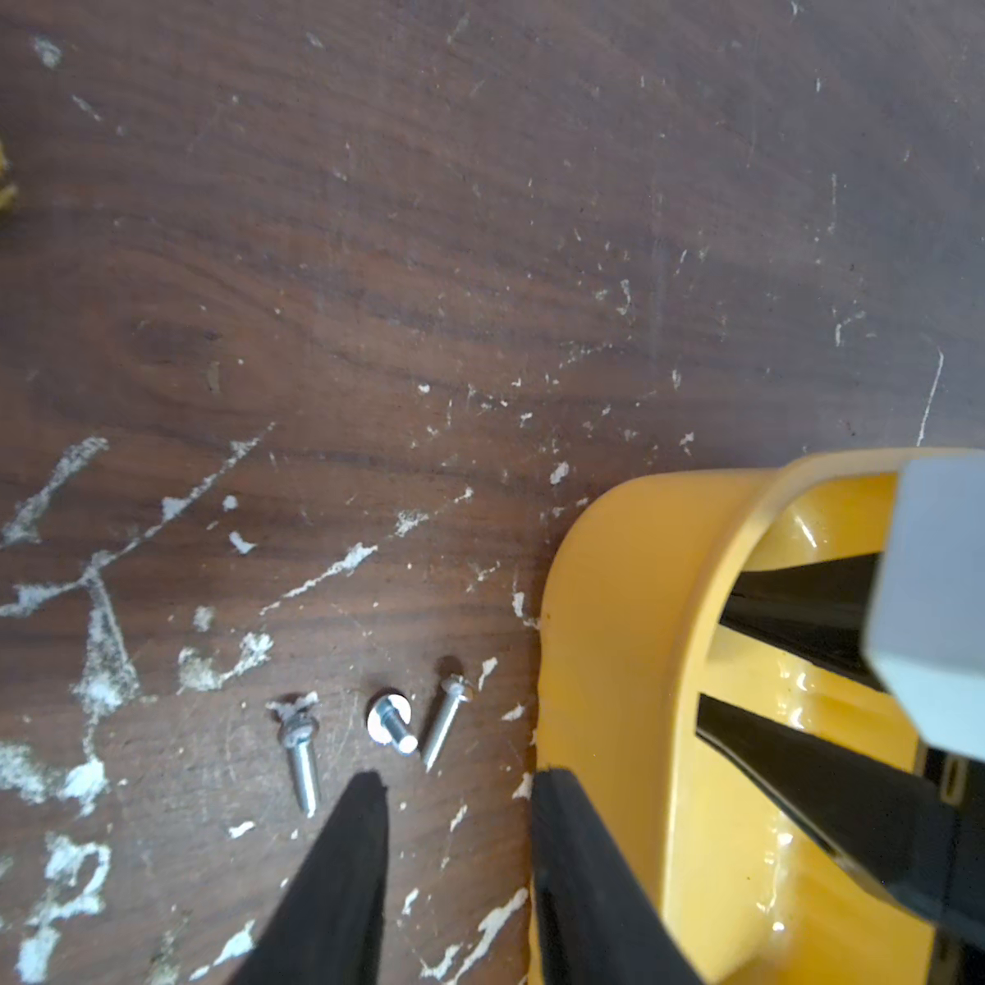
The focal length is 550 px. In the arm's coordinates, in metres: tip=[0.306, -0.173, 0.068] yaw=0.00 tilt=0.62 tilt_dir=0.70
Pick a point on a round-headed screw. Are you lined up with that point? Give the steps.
Round-headed screw: at (295, 733)
Spot straight below the gripper: (348, 676)
Gap right in the image ≈ -0.015 m
Gap up in the image ≈ -0.009 m
Image right, in the arm's axes = (cos(yaw), sin(yaw)) = (cos(0.00), sin(0.00)) = (1.000, 0.000)
Image up, in the arm's axes = (-sin(yaw), cos(yaw)) = (0.000, 1.000)
Move = gap right × image right + gap up × image up = -0.015 × (1.000, 0.000) + (-0.009) × (0.000, 1.000) = (-0.015, -0.009) m
Target = tip + move = (0.306, -0.173) + (-0.015, -0.009) = (0.291, -0.182) m
Length of the move = √((-0.015)² + (-0.009)²) = 0.017 m
Lined up (within 0.02 m)? 0.017 < 0.02, so yes
